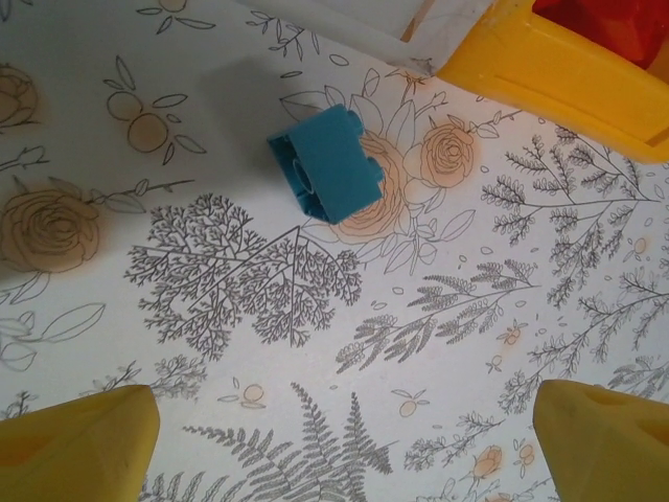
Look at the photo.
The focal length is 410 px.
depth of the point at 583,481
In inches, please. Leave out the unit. 3
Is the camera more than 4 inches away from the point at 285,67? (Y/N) Y
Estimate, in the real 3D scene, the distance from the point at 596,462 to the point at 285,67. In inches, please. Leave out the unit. 6
